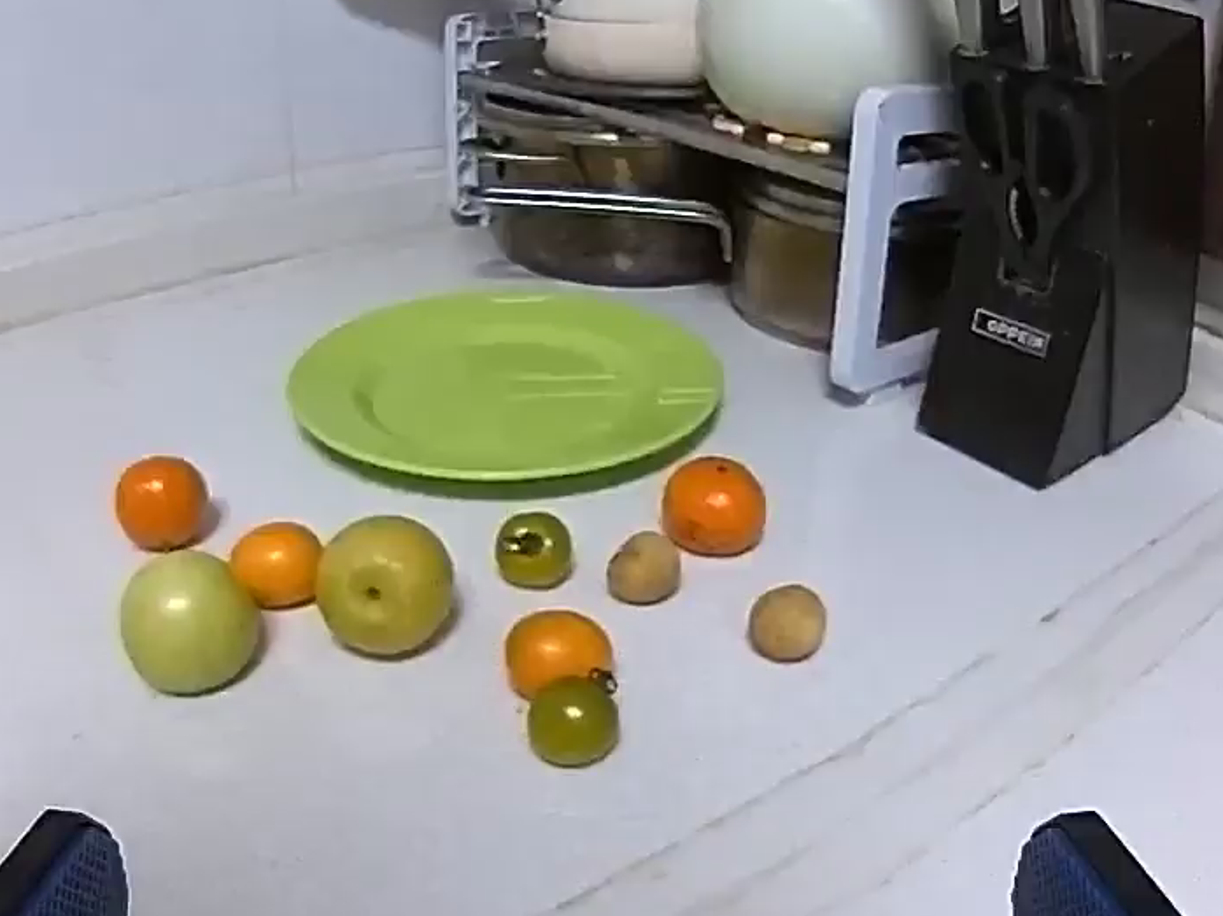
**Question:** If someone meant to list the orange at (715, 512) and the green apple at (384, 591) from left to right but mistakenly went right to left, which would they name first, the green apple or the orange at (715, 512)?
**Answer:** The orange

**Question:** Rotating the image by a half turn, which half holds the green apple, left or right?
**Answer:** Right

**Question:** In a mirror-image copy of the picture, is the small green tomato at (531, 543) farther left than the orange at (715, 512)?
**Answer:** No

